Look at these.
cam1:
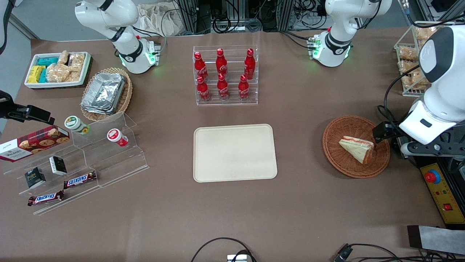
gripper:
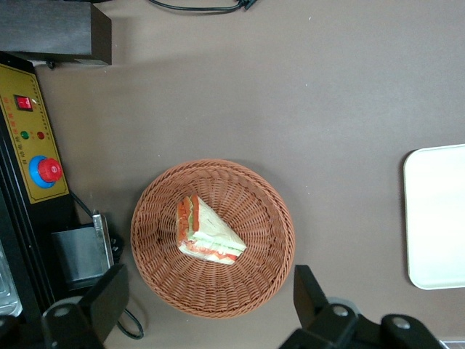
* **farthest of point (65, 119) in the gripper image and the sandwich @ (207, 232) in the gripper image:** point (65, 119) in the gripper image
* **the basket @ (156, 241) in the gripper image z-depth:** 54.7 cm
